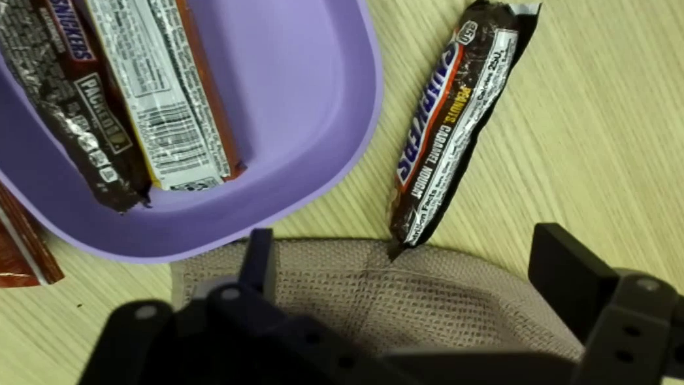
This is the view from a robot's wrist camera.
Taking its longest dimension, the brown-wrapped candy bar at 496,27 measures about 12.3 centimeters.
